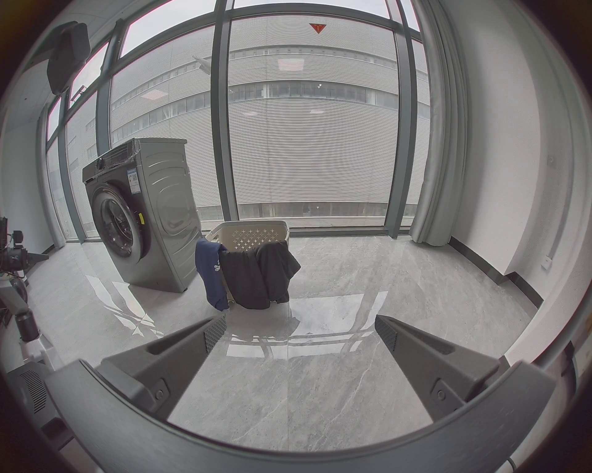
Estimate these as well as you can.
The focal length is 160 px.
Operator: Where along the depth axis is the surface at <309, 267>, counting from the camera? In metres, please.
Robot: Roughly 1.045 metres
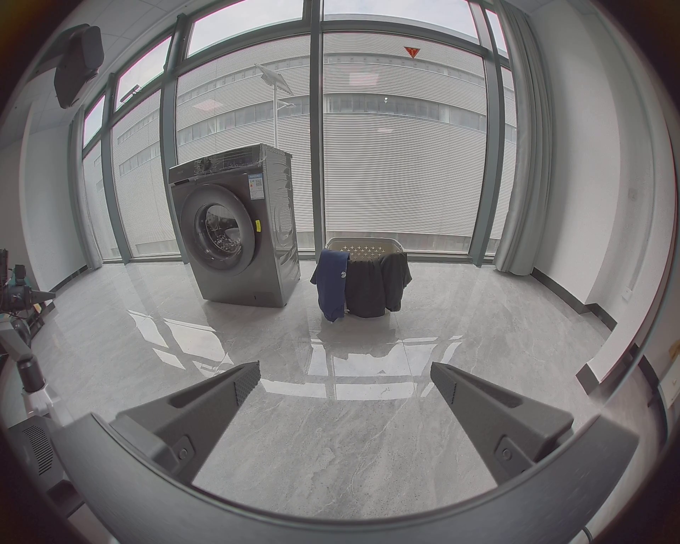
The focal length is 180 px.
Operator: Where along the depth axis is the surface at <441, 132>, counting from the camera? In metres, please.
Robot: Roughly 1.165 metres
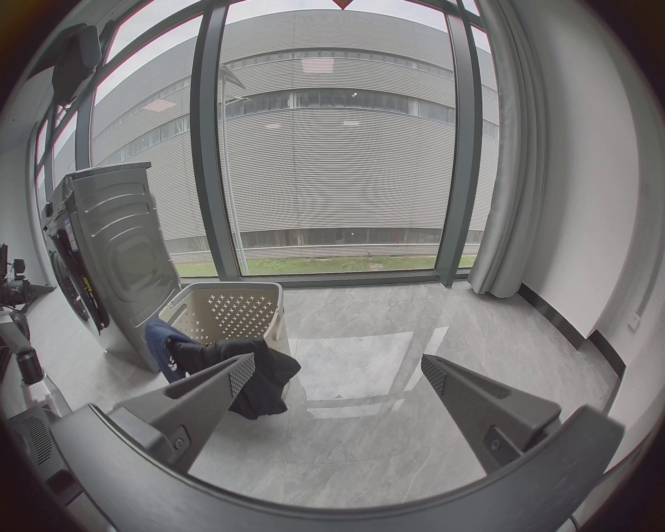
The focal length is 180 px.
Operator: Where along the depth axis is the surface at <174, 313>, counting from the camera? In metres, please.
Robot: Roughly 0.452 metres
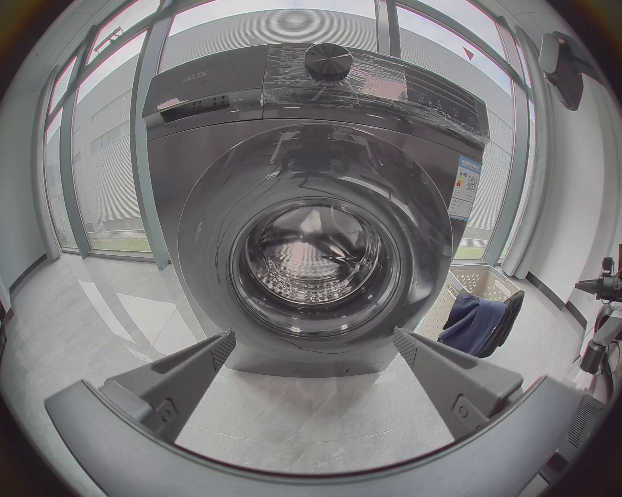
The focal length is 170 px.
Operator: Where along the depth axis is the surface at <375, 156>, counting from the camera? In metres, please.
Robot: Roughly 0.181 metres
